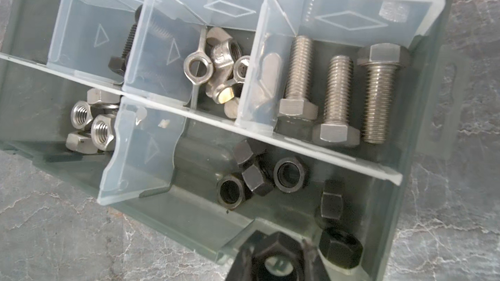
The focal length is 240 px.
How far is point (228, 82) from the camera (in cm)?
15.7
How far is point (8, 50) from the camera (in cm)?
18.6
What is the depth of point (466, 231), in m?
0.13
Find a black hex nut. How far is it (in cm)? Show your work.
Location: (256, 177)
Opposite edges: (248, 166), (267, 193)
Size in pixels = sqrt((267 - 248)^2 + (193 - 166)^2) = 33 px
True size ≈ 2.0 cm
Distance from the camera = focal length * true size / size in pixels = 240 * 2.0 / 33 = 14.5 cm
